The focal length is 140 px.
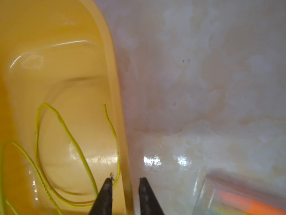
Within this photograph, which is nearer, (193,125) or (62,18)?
(62,18)

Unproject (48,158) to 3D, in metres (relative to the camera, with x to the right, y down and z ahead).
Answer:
(-0.121, 0.061, 0.157)

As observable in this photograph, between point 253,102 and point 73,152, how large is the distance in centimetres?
20.0

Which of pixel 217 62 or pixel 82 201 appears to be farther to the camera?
pixel 82 201

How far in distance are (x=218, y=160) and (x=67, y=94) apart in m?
0.18

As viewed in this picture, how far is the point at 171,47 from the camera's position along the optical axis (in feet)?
0.47

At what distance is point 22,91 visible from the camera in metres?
0.15

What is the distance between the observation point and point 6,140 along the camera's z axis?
14.3 cm

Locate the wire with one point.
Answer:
(68, 135)

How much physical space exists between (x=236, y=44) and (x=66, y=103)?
183mm

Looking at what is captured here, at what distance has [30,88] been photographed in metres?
0.15

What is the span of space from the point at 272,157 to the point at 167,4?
17.5 centimetres

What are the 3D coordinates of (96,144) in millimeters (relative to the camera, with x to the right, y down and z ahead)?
(-55, 41, 154)

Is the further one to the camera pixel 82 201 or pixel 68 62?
pixel 82 201

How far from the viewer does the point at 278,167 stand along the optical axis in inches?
6.04

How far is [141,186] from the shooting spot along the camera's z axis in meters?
0.09

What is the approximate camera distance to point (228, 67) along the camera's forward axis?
0.14 m

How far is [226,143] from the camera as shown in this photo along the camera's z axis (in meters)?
0.15
